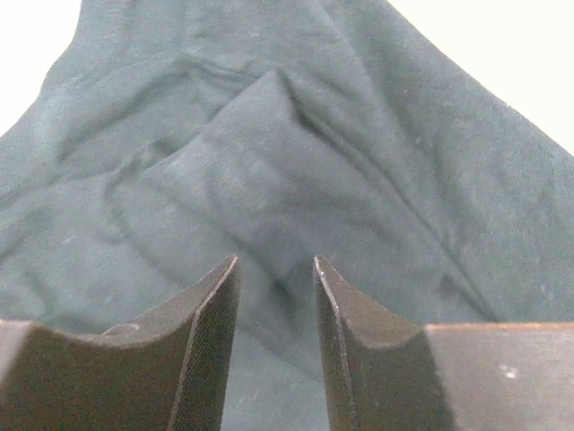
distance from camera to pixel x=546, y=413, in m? 0.029 m
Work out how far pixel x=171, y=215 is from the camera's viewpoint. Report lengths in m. 0.183 m
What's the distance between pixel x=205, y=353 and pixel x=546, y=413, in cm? 9.9 cm
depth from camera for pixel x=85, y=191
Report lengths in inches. 7.5 in
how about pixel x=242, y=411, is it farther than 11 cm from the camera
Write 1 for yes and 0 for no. 1
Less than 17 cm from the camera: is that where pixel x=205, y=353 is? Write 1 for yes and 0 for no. 1
